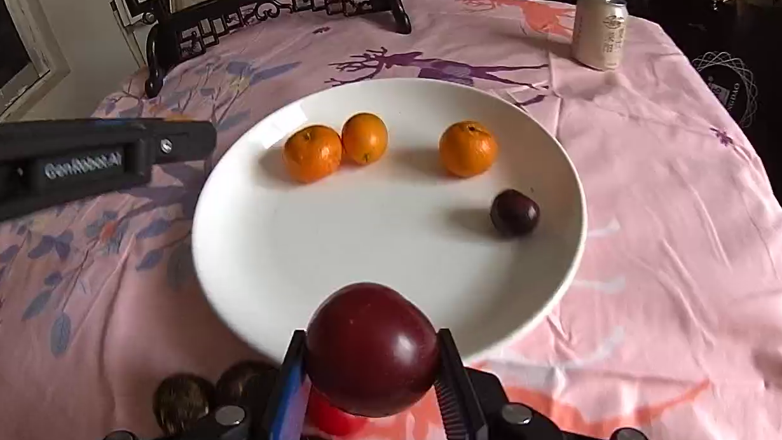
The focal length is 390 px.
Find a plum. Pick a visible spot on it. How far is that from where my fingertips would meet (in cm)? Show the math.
Where the fingertips would meet: at (378, 350), depth ≈ 12.9 cm
Plum: at (371, 344), depth ≈ 9.6 cm
Ahead = object depth - fingertip depth = 9.6 - 12.9 = -3.3 cm
Right of the fingertips ≈ -0.2 cm
Down from the fingertips ≈ -1.1 cm
Distance = sqrt(ahead^2 + right^2 + down^2) = sqrt((-3.3)^2 + (-0.2)^2 + (-1.1)^2) = 3.5 cm
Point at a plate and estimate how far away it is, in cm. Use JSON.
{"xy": [276, 244], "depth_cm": 25.9}
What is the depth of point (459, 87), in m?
0.30
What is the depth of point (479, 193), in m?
0.27
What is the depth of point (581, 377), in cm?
18.2
